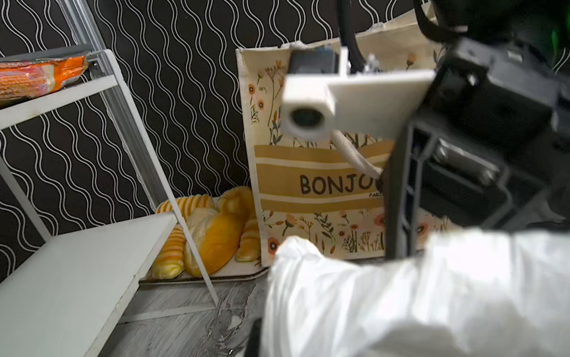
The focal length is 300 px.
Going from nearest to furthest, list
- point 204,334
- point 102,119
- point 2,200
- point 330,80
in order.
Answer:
point 330,80 → point 204,334 → point 2,200 → point 102,119

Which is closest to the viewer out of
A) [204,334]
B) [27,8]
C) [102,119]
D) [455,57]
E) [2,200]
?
[455,57]

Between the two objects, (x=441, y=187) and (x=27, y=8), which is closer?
(x=441, y=187)

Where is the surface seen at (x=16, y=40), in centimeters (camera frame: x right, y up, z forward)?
(-48.2, 23.1, 52.2)

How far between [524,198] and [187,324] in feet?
1.473

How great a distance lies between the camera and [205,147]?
727 millimetres

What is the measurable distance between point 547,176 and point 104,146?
757 millimetres

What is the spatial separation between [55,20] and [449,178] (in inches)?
30.33

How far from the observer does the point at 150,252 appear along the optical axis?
334 mm

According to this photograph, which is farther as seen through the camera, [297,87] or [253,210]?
[253,210]

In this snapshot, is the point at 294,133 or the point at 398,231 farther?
the point at 294,133

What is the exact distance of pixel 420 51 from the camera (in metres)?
0.321

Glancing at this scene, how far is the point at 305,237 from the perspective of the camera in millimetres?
482

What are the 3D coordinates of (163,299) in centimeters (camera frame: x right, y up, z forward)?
(-20.4, -18.7, 51.2)

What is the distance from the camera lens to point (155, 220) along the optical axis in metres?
0.393

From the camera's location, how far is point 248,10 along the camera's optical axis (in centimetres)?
56.1

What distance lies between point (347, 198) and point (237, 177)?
1.270ft

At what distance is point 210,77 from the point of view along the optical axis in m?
0.641

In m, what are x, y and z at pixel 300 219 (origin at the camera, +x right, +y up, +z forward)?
(0.022, -0.056, 0.457)

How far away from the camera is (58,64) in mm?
263

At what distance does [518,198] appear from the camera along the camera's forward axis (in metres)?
0.137

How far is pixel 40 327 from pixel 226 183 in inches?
20.09

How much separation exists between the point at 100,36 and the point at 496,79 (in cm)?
77.0
